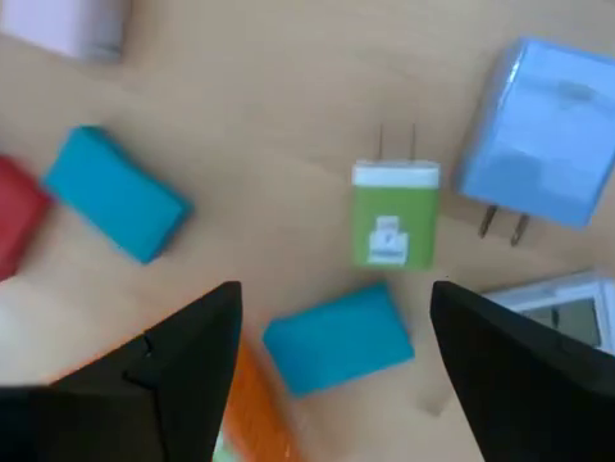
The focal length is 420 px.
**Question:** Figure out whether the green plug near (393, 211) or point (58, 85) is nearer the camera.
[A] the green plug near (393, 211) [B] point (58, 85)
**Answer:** A

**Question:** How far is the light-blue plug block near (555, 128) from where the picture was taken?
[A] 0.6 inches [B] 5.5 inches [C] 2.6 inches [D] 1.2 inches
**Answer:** B

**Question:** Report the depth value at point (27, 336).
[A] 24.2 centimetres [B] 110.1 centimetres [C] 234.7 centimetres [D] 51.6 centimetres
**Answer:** A

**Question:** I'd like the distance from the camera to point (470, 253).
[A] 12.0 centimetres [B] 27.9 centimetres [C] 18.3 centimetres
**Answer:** C

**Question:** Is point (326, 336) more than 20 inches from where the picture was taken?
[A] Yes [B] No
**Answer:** B

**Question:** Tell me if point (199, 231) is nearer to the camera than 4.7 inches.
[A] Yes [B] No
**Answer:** B

